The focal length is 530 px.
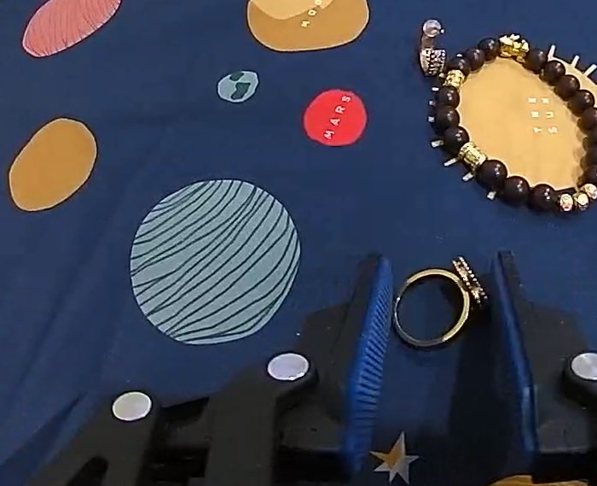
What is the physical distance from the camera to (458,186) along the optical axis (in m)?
0.144

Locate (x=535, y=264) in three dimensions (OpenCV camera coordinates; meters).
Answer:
(0.062, 0.007, 0.130)

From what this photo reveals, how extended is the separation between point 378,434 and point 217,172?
8.6cm

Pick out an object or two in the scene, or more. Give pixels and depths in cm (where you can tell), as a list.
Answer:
- planet-print bedspread [95,260]: 14.5 cm
- beaded bracelet [527,123]
- gold ring [437,308]

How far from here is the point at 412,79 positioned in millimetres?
165

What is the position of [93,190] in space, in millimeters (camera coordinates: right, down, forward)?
(-65, -13, 156)

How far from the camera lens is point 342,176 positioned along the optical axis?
0.493ft

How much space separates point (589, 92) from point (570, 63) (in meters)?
0.022

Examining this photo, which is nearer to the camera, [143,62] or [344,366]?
[344,366]

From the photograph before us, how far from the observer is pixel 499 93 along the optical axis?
15.8 centimetres

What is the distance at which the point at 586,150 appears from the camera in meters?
0.144

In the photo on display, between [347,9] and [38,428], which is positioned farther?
[347,9]

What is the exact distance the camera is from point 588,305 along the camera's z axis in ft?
0.401

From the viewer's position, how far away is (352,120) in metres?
0.159

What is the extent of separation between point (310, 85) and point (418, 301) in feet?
0.264

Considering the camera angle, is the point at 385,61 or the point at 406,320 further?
the point at 385,61

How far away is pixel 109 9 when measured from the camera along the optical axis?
20.2 centimetres

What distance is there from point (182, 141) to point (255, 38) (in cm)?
5.1
